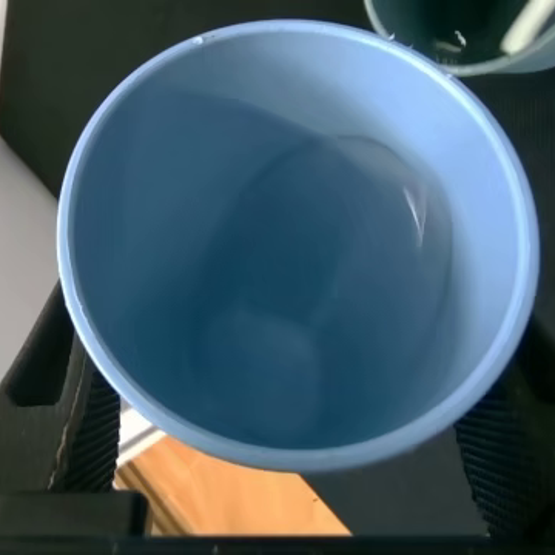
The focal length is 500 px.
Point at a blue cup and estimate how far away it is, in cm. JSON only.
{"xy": [298, 218], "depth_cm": 12.7}
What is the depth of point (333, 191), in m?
0.118
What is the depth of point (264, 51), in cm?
9.1
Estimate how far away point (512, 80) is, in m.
0.228
